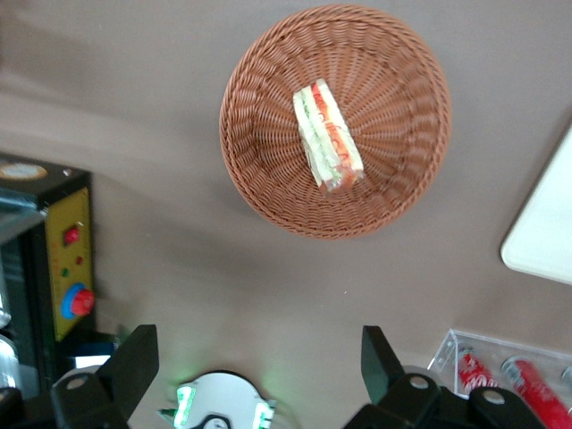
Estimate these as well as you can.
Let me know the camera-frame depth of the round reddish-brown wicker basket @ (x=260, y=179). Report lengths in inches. 19.8 inches
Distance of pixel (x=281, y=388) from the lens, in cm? 70.5 centimeters
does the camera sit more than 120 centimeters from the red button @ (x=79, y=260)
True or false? False
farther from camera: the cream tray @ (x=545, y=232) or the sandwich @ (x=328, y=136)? The cream tray
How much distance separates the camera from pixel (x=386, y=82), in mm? 456 millimeters
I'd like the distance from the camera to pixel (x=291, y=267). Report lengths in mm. 590 millimeters
